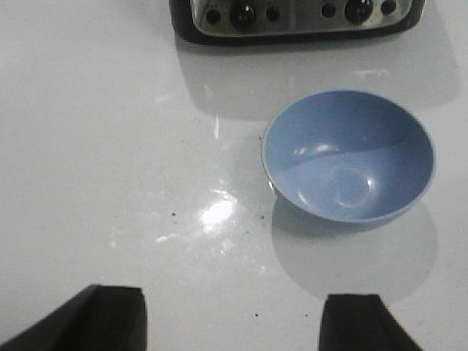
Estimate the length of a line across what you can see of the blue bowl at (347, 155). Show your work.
True span ≈ 13.3 cm
Opposite edges: (262, 143), (433, 169)
Span in the image = √((433 − 262)² + (169 − 143)²) = 173 px
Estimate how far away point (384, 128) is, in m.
0.417
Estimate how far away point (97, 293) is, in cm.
11.1
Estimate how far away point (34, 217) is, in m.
0.426
